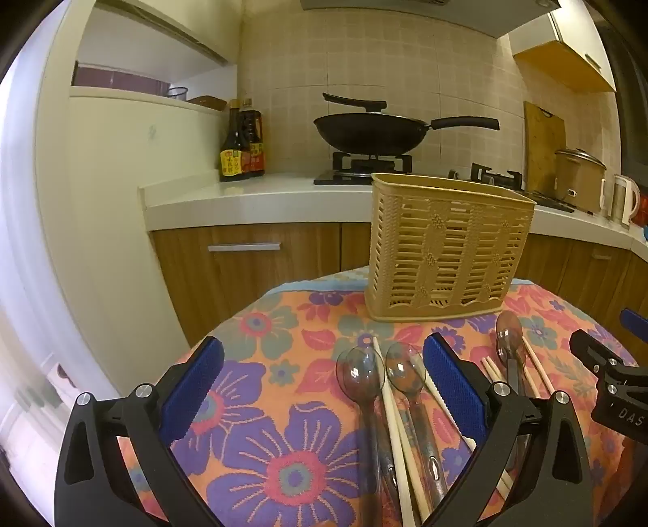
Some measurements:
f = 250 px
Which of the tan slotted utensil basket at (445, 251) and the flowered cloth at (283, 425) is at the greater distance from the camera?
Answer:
The tan slotted utensil basket.
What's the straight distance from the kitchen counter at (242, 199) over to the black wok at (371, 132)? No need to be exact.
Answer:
Approx. 34 cm.
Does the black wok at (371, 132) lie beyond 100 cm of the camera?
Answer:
No.
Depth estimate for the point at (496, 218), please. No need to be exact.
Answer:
Approx. 20 cm.
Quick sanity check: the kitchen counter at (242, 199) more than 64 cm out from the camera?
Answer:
No.
